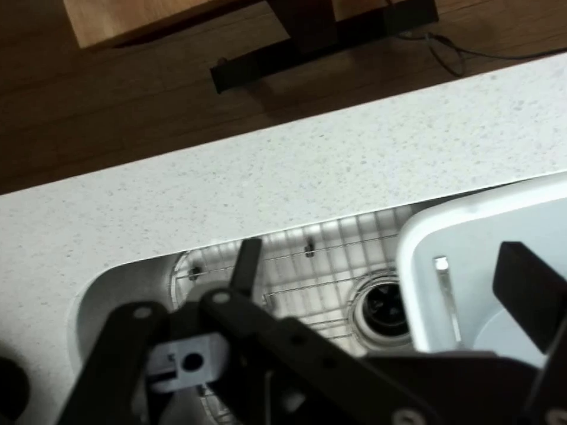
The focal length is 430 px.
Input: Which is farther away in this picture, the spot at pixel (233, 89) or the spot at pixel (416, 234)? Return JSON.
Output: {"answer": "spot at pixel (233, 89)"}
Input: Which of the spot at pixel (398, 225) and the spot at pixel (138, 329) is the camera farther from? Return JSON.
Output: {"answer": "spot at pixel (398, 225)"}
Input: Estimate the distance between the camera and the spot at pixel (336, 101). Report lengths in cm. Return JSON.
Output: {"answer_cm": 129.3}
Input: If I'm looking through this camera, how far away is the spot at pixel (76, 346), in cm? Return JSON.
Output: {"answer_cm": 49.8}
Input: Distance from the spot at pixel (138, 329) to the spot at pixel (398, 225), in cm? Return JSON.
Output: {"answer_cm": 58.5}
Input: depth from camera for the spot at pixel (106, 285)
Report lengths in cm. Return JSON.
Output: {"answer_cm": 51.2}
